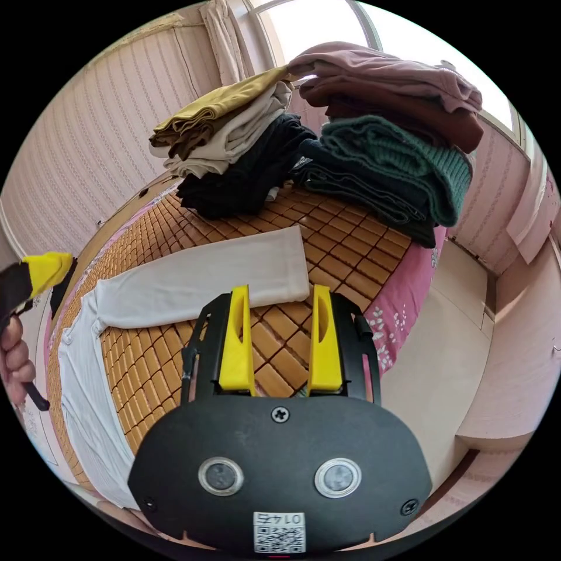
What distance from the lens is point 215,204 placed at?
402mm

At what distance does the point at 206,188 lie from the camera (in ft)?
1.267

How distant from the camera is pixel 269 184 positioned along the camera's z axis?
37.9cm
